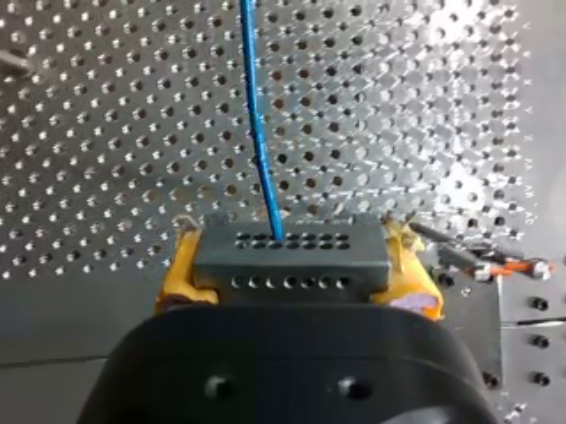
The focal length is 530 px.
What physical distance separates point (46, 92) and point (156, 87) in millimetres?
79

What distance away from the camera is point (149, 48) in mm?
383

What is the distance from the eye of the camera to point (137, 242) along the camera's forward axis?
39.7cm

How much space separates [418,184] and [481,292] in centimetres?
9.4

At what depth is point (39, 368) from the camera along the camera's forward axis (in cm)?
40.5

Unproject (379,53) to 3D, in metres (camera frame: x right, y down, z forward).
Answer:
(0.070, -0.114, 0.383)

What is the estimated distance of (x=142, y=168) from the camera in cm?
39.2

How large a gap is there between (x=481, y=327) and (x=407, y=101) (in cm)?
17.8

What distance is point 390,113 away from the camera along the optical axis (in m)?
0.387

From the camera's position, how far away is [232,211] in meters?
0.395

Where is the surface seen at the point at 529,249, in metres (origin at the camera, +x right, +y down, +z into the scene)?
(0.185, 0.029, 0.396)

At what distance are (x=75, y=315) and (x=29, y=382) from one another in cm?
6.4

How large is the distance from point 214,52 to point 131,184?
11.4 cm

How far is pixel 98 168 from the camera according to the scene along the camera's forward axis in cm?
39.1

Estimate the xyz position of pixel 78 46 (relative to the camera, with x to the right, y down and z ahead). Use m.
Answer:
(-0.146, -0.118, 0.383)

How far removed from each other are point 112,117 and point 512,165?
0.971 ft

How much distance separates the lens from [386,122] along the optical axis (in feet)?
1.273

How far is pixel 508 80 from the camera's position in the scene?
1.261 ft
